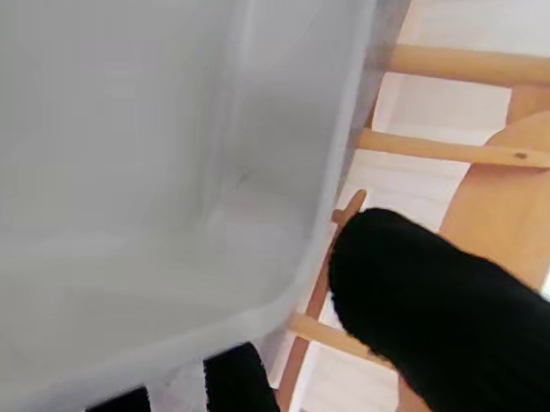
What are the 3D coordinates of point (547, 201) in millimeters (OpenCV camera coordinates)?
(126, -1, 274)

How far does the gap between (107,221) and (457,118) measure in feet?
0.740

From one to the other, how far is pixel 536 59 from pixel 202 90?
0.197 metres

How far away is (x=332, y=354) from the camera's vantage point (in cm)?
32.3

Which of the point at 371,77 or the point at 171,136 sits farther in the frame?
the point at 371,77

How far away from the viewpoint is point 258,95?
201 millimetres

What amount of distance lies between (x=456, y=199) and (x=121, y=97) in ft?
0.675

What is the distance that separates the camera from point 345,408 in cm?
30.8

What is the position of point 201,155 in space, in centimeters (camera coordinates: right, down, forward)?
(-2.8, -1.9, 19.8)

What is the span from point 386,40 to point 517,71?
0.245 feet

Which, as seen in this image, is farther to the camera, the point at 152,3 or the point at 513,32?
the point at 513,32

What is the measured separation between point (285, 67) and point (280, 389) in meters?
0.215

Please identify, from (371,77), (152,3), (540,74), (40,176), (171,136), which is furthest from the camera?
(371,77)

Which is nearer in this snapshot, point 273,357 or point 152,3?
point 152,3

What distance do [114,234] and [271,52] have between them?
0.089 meters

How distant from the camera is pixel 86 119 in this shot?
0.147m

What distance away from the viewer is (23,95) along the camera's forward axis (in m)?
0.128

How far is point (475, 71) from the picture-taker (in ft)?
1.053

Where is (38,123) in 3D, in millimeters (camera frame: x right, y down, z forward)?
(-63, -22, 133)

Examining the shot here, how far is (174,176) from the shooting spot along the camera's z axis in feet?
0.615

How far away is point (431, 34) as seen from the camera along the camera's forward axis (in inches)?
13.63

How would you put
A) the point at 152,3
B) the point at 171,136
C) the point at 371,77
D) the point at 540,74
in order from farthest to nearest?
the point at 371,77
the point at 540,74
the point at 171,136
the point at 152,3

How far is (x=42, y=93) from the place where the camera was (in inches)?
5.22
